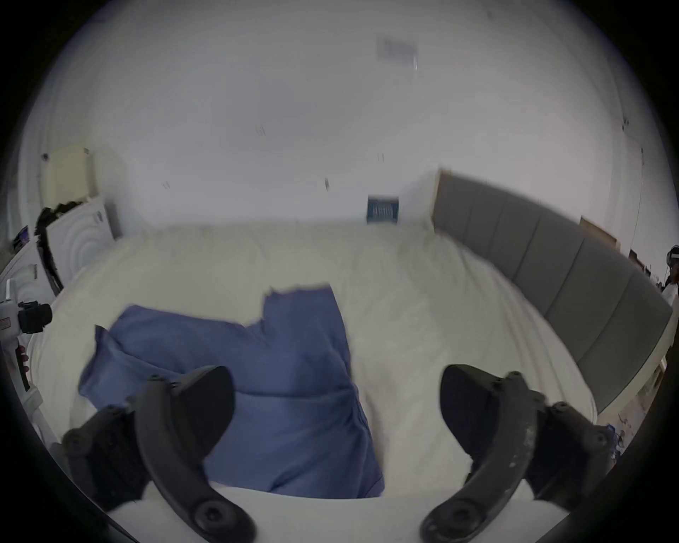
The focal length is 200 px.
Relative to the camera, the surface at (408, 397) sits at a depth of 10.9 inches.
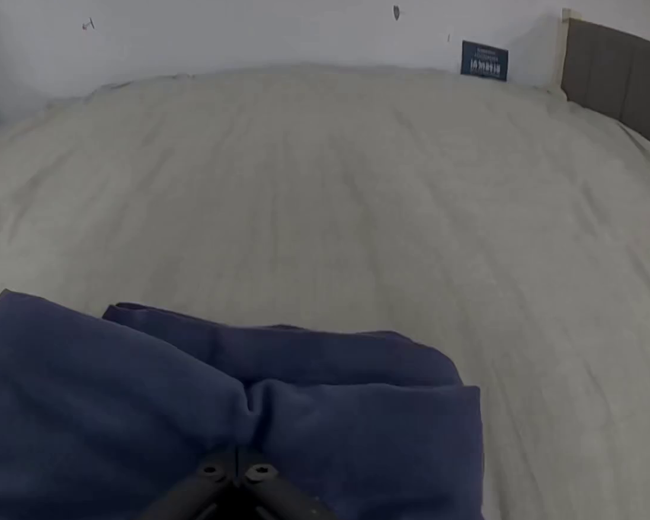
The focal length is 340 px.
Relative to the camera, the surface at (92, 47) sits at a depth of 31.8 inches.
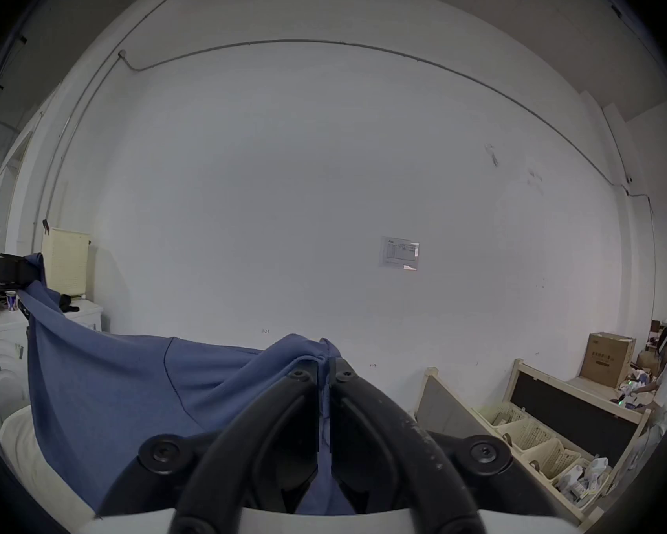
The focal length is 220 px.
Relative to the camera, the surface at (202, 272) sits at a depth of 43.9 inches.
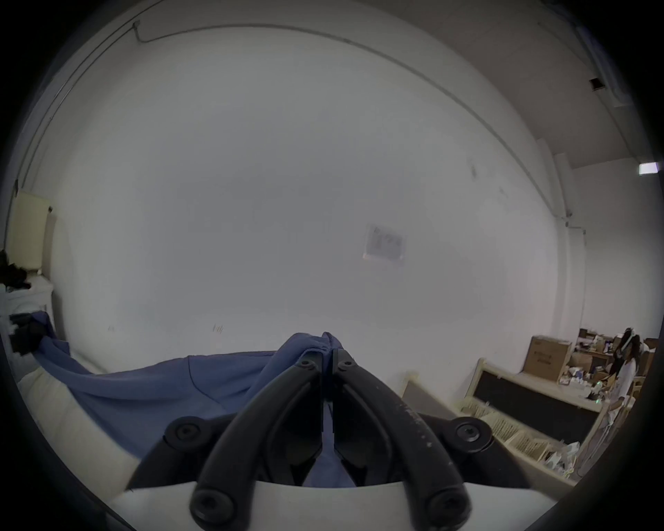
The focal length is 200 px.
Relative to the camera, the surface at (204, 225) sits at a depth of 26.7 inches.
